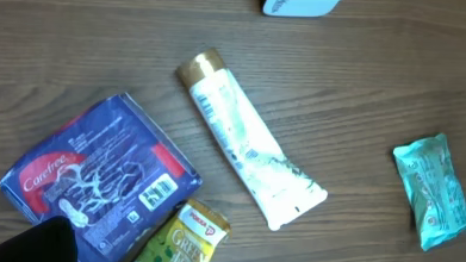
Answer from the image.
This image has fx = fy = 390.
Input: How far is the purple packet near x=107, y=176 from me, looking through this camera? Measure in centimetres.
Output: 34.8 cm
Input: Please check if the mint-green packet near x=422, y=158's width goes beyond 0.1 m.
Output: nope
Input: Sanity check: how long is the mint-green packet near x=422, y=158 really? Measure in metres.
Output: 0.127 m
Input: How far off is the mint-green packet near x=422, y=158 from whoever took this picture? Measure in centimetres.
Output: 49.2 cm
